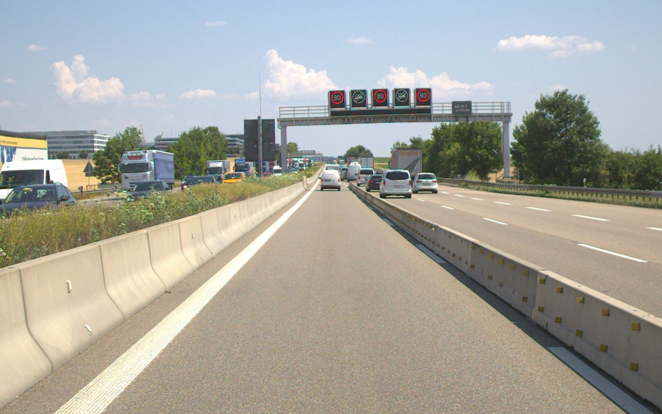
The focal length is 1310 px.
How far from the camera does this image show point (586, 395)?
9283 mm

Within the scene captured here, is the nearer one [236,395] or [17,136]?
[236,395]

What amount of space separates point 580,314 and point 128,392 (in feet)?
14.1

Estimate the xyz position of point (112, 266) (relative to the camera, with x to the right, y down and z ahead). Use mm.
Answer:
(-2253, 611, 13504)

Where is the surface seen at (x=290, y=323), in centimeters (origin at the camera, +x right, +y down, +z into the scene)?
(-42, 120, 1354)

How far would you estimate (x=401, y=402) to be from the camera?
8806 mm

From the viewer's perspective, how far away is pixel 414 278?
1919cm

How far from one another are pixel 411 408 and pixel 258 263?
46.3 feet

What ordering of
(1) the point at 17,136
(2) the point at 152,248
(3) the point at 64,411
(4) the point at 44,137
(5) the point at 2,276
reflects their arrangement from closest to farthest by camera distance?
(3) the point at 64,411, (5) the point at 2,276, (2) the point at 152,248, (1) the point at 17,136, (4) the point at 44,137

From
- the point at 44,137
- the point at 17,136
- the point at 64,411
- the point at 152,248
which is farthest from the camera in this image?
the point at 44,137

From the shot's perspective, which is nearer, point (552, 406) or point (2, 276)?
point (552, 406)

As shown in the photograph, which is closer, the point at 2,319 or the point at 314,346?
the point at 2,319

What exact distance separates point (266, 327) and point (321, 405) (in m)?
4.59

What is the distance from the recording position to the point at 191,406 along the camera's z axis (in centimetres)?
882

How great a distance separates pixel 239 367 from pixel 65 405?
2039 millimetres

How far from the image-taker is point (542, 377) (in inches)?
395

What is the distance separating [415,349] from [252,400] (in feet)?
9.70

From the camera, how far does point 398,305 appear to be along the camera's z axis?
15.5m

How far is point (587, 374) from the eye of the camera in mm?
10209

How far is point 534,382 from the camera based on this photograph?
9745 millimetres

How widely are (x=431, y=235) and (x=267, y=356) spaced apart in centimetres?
1794

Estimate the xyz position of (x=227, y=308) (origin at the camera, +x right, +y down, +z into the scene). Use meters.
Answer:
(-1.19, 1.16, 15.11)

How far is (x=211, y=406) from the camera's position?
8.78 meters
